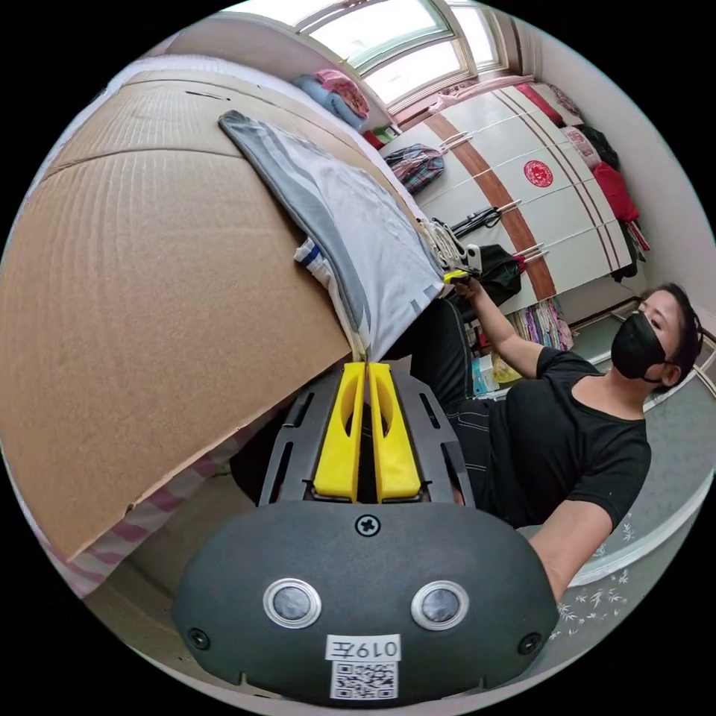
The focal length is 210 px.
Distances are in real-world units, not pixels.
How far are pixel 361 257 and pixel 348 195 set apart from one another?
18.2 centimetres

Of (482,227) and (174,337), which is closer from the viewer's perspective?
(174,337)

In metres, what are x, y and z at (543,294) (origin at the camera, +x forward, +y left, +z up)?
(1.651, -1.935, 0.725)

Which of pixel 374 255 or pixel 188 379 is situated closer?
pixel 188 379

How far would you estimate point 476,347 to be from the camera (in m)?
2.388

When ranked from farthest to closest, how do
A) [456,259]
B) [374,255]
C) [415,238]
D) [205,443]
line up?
[456,259] > [415,238] > [374,255] > [205,443]

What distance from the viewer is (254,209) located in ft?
0.483

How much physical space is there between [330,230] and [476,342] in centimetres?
265.0

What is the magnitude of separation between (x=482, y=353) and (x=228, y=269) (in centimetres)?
276.3

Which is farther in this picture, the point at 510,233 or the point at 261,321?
the point at 510,233

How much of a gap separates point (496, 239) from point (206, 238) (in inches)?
98.67

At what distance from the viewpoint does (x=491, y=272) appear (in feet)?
5.766

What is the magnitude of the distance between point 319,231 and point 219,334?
0.147 m

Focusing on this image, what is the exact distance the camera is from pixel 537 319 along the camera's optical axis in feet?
5.964

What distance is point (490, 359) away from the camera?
2.098 meters

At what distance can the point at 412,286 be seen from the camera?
0.394 meters

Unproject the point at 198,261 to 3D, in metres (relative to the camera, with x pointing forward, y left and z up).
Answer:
(0.101, 0.103, 0.065)

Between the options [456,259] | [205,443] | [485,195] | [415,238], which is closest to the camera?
[205,443]

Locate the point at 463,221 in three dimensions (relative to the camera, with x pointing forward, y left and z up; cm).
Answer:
(175.9, -108.2, 148.6)

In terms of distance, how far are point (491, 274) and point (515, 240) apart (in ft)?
1.677

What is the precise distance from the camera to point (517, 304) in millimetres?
1839

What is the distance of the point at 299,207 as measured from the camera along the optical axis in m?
0.180

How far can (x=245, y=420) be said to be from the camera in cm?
10.3
